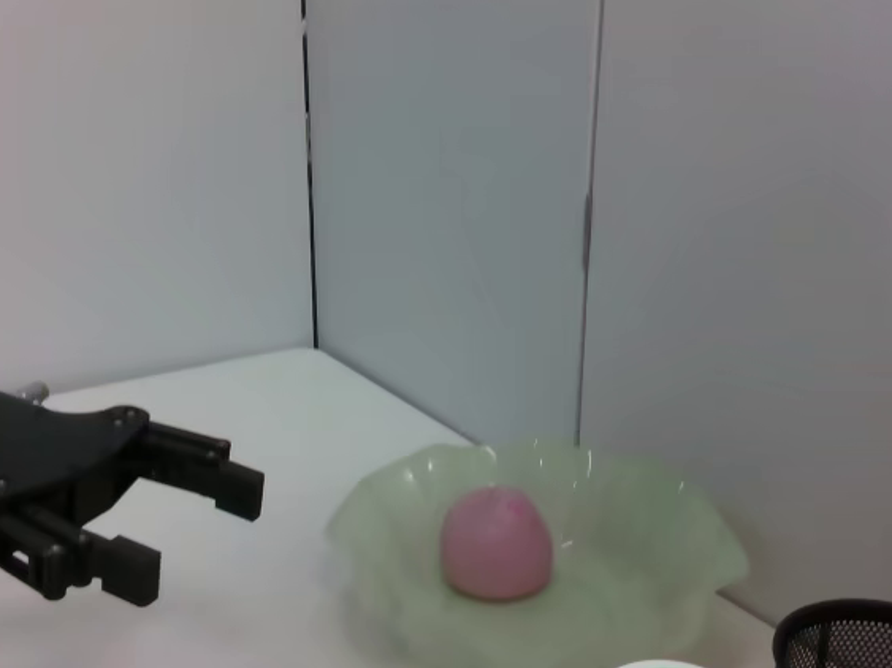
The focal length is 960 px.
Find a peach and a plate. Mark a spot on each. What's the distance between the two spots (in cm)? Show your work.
Peach: pixel (496, 543), depth ≈ 52.9 cm
Plate: pixel (648, 550), depth ≈ 54.8 cm
Difference across the image ≈ 8.8 cm
Depth difference = 54.8 - 52.9 = 1.9 cm
Total distance = sqrt(difference across the image^2 + depth difference^2) = sqrt(8.8^2 + 1.9^2) = 9.0 cm
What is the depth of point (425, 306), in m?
0.778
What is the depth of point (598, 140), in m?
0.579
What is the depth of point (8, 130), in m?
0.789
